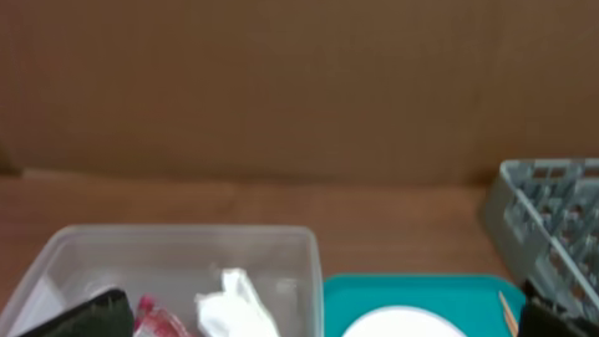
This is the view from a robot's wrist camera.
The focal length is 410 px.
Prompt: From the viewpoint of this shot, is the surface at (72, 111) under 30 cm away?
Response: No.

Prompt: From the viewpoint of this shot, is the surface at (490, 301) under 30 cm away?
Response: No.

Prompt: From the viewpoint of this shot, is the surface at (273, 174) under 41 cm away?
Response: No.

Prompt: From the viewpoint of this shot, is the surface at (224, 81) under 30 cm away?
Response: No.

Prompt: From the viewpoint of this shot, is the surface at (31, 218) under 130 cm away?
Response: Yes.

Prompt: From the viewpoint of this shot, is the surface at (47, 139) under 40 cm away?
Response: No.

